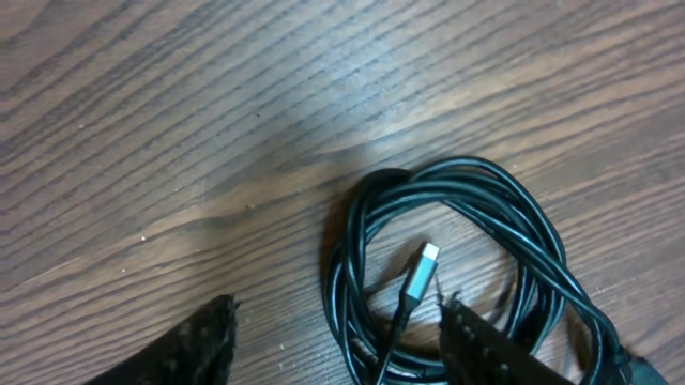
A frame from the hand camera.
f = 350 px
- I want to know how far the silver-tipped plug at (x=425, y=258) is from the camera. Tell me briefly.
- Roughly 0.169 meters.
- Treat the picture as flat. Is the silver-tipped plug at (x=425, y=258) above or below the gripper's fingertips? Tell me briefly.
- The silver-tipped plug at (x=425, y=258) appears above the gripper's fingertips in the picture.
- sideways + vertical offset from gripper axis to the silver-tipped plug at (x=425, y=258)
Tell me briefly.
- Move 0.040 meters to the right and 0.031 meters down.
